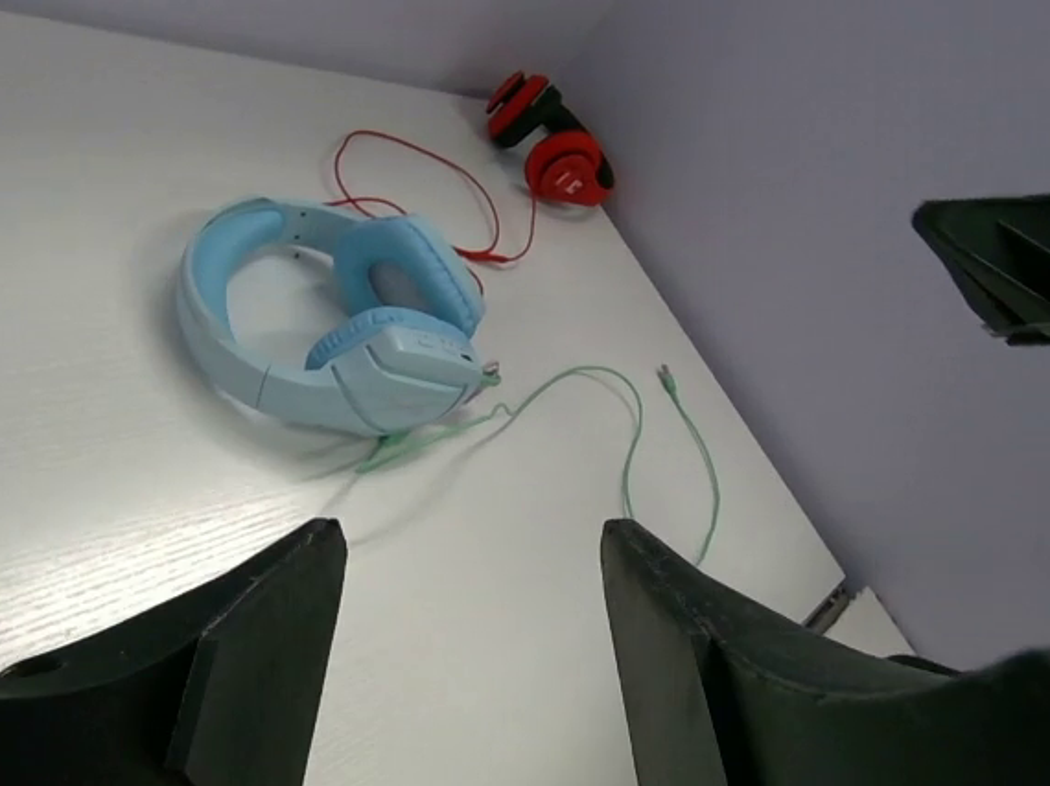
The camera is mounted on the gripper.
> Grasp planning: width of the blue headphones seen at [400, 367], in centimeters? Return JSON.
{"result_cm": 18.5}
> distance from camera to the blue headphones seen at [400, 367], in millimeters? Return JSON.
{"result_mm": 445}
